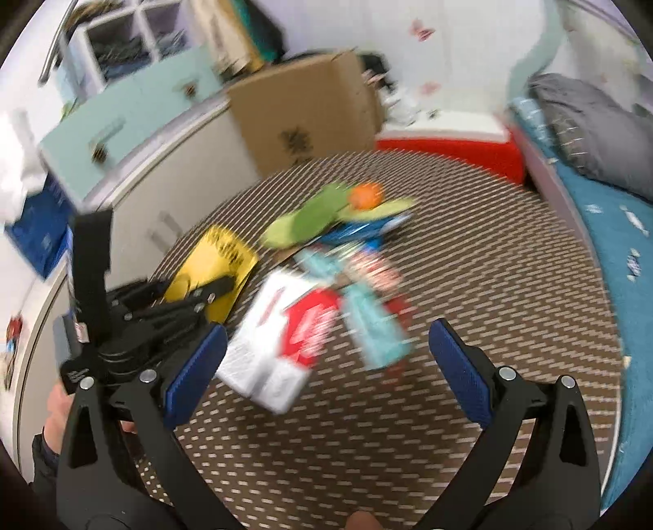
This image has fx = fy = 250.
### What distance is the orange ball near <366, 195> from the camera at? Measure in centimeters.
approximately 23.1 centimeters

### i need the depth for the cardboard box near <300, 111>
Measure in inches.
approximately 28.6 inches

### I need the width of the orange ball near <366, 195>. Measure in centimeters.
approximately 3.3 centimeters

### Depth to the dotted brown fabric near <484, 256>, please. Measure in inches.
approximately 7.6 inches

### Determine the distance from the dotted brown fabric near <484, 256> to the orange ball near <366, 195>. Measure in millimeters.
approximately 124 millimeters

